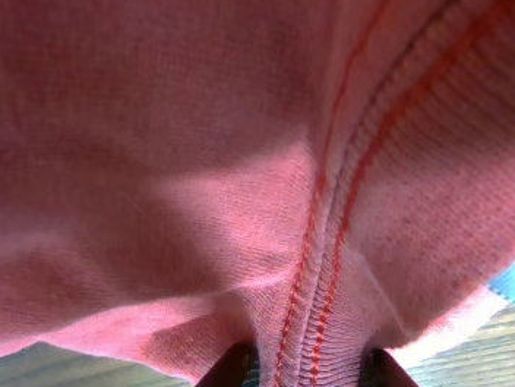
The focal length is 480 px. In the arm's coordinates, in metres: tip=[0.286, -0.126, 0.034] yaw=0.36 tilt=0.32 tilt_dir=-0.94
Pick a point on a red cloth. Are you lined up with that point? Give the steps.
Red cloth: at (205, 144)
Going straight down, the gripper lands at: (303, 288)
Error right in the image ≈ -0.019 m
Error up in the image ≈ 0.033 m
Image right, in the arm's axes = (cos(yaw), sin(yaw)) = (cos(0.36), sin(0.36)) = (0.936, 0.352)
Image up, in the arm's axes = (-sin(yaw), cos(yaw)) = (-0.352, 0.936)
Move = error right × image right + error up × image up = -0.019 × (0.936, 0.352) + 0.033 × (-0.352, 0.936) = (-0.029, 0.024) m
Goal = tip + move = (0.286, -0.126) + (-0.029, 0.024) = (0.257, -0.102) m
Distance to move = √((-0.029)² + 0.024²) = 0.038 m
Lined up (within 0.02 m)? 0.038 ≥ 0.02, so no
